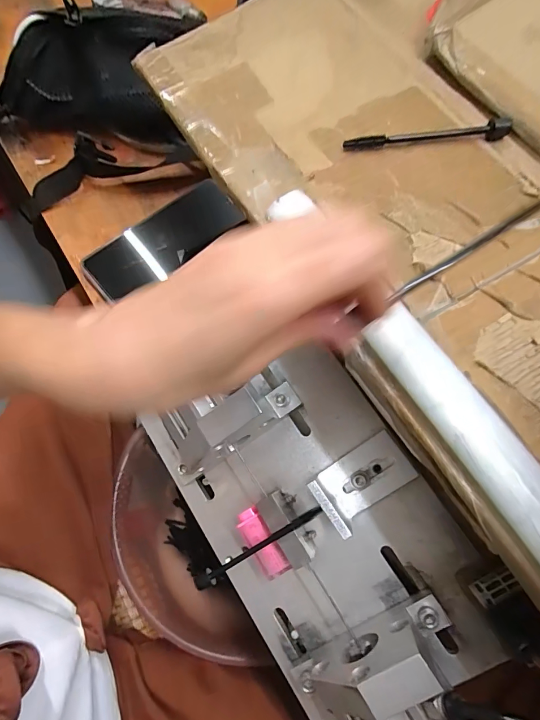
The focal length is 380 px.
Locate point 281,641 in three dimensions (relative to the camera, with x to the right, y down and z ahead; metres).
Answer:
(0.008, 0.203, 0.248)

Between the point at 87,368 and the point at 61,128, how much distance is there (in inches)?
16.65

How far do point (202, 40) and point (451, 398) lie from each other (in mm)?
320

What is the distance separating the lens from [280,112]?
28.3 cm

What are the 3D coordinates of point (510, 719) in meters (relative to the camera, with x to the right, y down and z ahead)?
(0.109, 0.164, 0.159)

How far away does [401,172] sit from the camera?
25.9 cm

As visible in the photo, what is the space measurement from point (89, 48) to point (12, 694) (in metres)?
0.55

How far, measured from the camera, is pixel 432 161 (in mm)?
263

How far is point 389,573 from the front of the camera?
0.25m

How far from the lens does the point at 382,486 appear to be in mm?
256

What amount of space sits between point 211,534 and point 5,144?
0.48m

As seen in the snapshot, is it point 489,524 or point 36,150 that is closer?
point 489,524

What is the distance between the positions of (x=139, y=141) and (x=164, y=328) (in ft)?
1.31

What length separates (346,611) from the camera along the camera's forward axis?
246 millimetres

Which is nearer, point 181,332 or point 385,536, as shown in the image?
point 181,332

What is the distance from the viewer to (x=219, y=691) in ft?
1.23

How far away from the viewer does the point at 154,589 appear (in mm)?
476

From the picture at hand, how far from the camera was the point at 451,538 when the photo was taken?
0.814 feet

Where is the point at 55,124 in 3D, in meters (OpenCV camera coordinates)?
(-0.241, -0.254, 0.452)

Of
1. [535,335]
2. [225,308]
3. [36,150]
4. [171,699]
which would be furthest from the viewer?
[36,150]

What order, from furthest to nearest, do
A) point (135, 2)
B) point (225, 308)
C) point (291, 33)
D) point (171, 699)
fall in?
point (135, 2), point (171, 699), point (291, 33), point (225, 308)

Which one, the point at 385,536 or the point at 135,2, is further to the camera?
the point at 135,2

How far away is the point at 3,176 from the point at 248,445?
4.845ft
